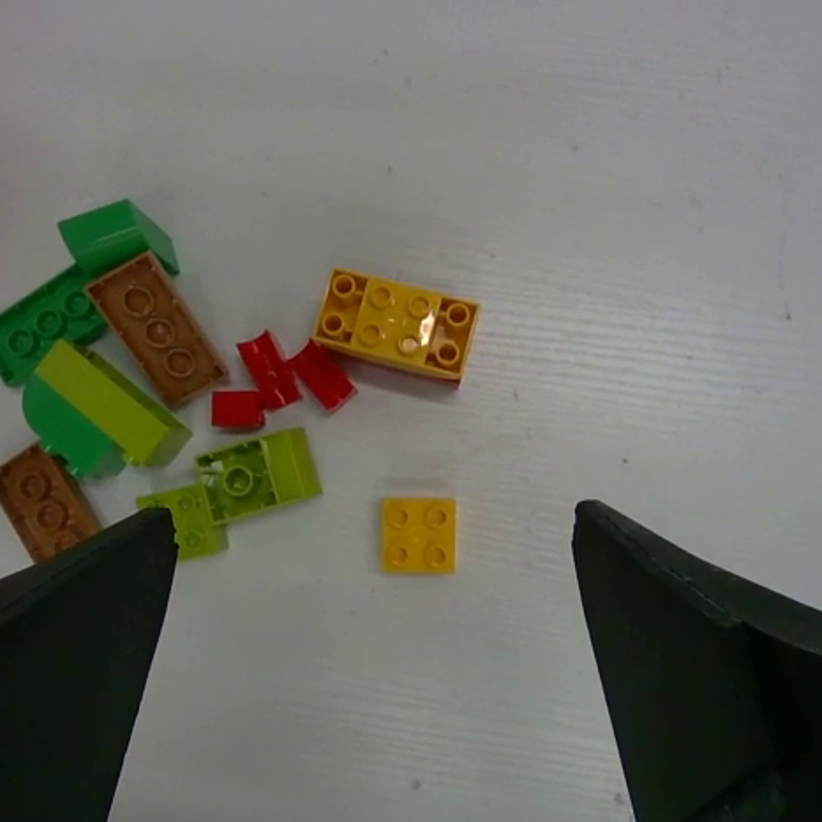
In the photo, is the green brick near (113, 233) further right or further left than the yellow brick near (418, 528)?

Left

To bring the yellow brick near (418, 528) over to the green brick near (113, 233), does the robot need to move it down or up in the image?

Up

